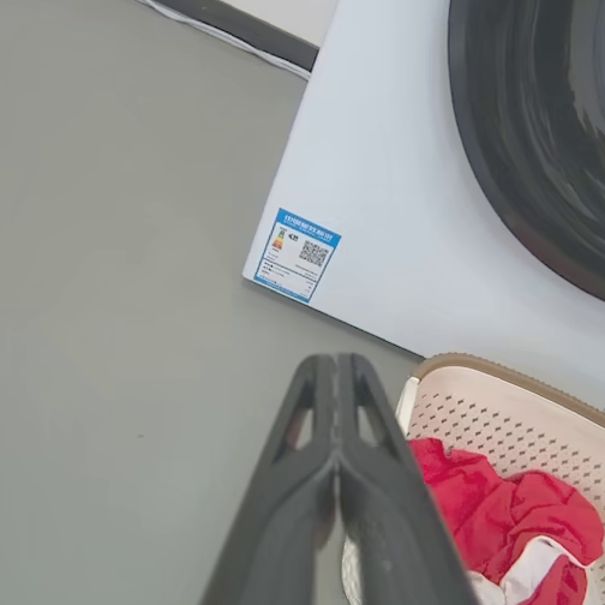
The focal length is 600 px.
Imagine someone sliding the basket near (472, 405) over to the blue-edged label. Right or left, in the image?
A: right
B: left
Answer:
B
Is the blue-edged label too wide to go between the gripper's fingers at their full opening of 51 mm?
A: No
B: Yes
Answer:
B
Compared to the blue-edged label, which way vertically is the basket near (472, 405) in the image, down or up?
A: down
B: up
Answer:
A
